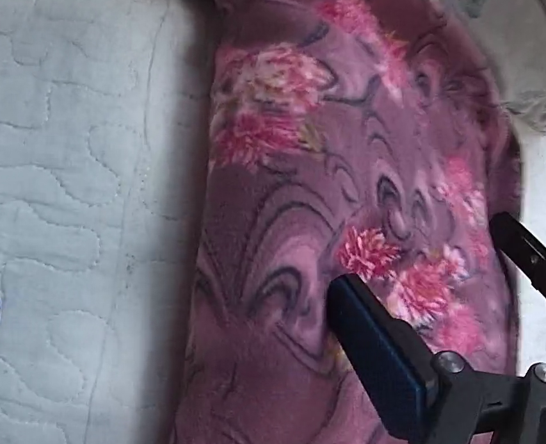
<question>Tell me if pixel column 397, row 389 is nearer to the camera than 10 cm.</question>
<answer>yes</answer>
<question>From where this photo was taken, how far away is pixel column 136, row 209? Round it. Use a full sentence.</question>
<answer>From the viewpoint of this photo, pixel column 136, row 209 is 11 cm away.</answer>
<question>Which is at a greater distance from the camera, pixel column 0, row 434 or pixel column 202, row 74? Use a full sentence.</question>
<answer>Checking pixel column 0, row 434 against pixel column 202, row 74, the farther from the camera turns out to be pixel column 202, row 74.</answer>
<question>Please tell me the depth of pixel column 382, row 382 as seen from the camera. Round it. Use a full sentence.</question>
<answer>From the lens, pixel column 382, row 382 is about 9 cm away.</answer>
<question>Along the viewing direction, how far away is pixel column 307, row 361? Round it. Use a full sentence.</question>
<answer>Pixel column 307, row 361 appears at a camera distance of 10 cm.</answer>
